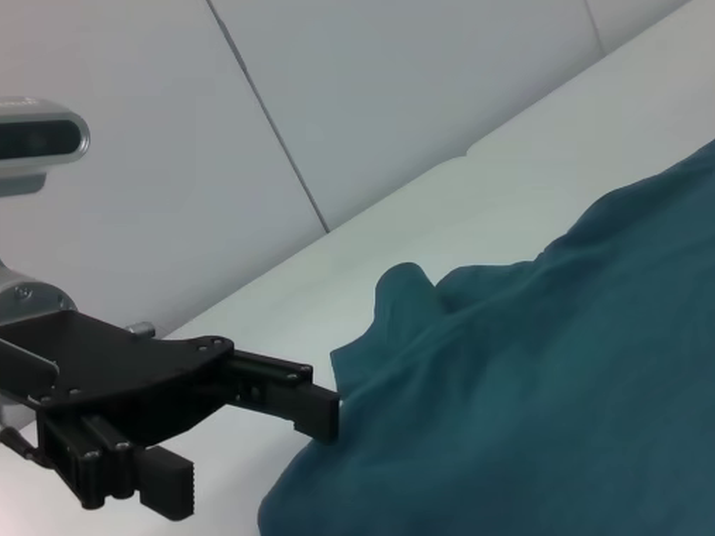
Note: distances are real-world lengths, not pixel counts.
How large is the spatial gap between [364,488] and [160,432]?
0.144 m

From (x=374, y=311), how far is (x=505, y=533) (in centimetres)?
29.8

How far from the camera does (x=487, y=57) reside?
3.165ft

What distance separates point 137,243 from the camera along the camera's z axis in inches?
33.71

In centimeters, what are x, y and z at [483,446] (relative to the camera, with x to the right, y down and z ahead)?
(6.5, 9.3, 44.6)

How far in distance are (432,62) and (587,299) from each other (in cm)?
50.0

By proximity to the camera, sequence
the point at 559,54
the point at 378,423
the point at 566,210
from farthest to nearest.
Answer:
the point at 559,54 → the point at 566,210 → the point at 378,423

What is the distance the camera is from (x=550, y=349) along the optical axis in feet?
1.598

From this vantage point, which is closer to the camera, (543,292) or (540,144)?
(543,292)

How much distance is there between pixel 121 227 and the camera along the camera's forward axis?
33.38 inches

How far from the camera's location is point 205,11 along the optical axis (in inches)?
32.97

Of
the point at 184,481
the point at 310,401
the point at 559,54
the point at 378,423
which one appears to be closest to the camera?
the point at 184,481

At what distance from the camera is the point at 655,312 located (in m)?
0.469

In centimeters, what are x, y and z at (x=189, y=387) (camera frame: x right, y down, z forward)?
(-7.1, 5.1, 36.4)

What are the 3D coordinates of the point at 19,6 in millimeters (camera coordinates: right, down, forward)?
(-305, -236, 775)

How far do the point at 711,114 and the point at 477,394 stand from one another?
350 millimetres

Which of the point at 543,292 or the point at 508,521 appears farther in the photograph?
the point at 543,292

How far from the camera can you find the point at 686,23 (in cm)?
94.2

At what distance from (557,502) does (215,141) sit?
23.06 inches

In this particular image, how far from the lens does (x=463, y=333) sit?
552mm

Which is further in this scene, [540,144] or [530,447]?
[540,144]

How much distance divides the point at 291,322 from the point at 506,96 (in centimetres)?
42.1

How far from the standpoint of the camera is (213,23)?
0.842 meters
